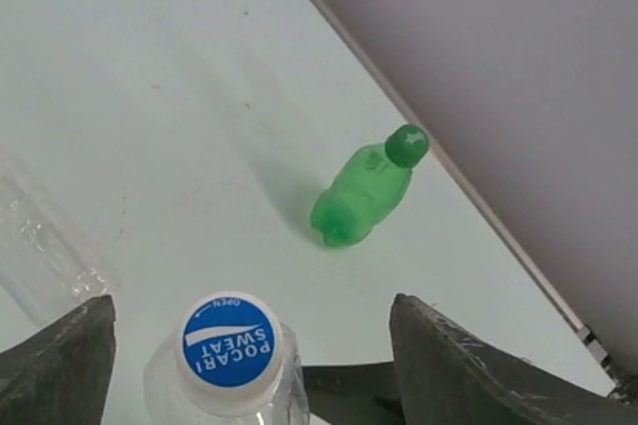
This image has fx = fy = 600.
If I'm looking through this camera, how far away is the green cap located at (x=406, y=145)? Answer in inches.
18.8 in

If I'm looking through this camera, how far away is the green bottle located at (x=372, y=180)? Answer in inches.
20.3 in

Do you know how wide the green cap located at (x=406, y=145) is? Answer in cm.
3.3 cm

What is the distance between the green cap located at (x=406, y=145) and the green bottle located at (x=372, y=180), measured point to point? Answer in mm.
50 mm

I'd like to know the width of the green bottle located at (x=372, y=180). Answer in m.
0.060 m

